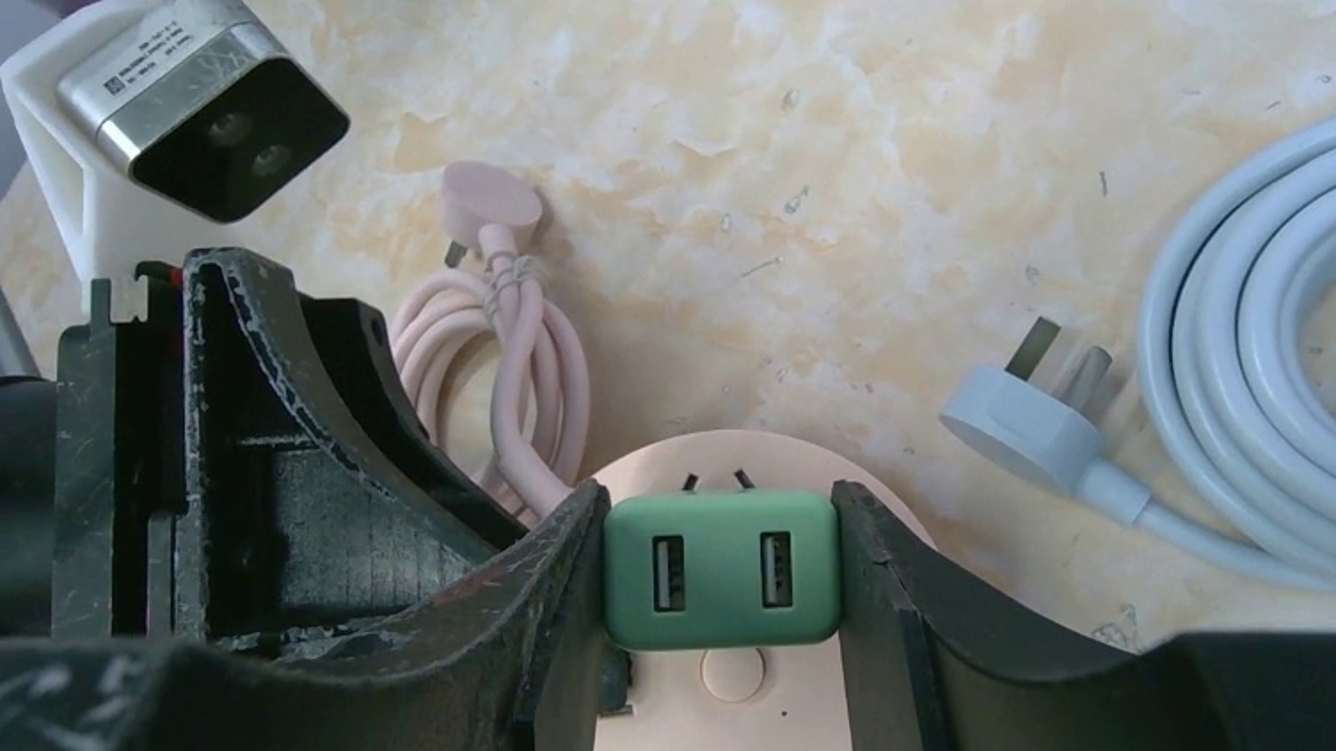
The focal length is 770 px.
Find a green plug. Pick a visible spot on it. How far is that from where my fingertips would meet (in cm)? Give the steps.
Where the fingertips would meet: pixel (733, 495), depth ≈ 14.9 cm
Green plug: pixel (723, 569), depth ≈ 12.6 cm
Ahead = object depth - fingertip depth = 12.6 - 14.9 = -2.3 cm
Right of the fingertips ≈ -0.1 cm
Down from the fingertips ≈ 0.9 cm
Distance = √(ahead² + right² + down²) = √((-2.3)² + (-0.1)² + 0.9²) = 2.5 cm
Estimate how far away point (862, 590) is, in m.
0.111
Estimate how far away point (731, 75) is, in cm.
27.2
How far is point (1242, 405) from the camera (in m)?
0.149
